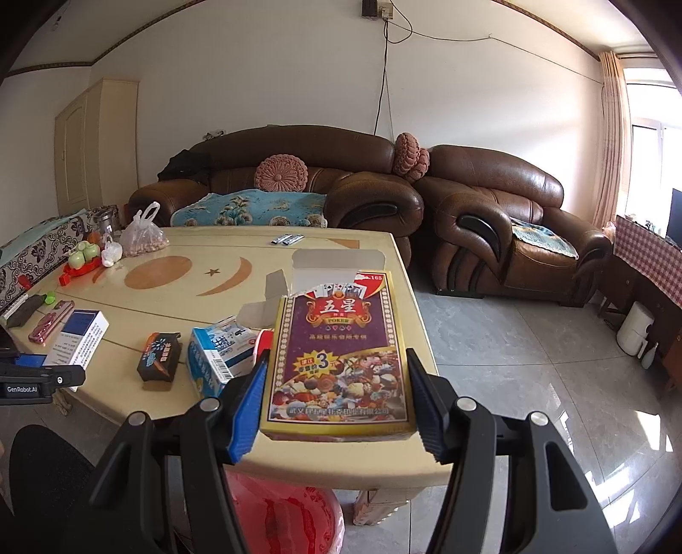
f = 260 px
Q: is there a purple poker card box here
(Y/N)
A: Y.
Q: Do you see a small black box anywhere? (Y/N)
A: Y.
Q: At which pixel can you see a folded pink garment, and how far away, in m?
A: I can't spot any folded pink garment.
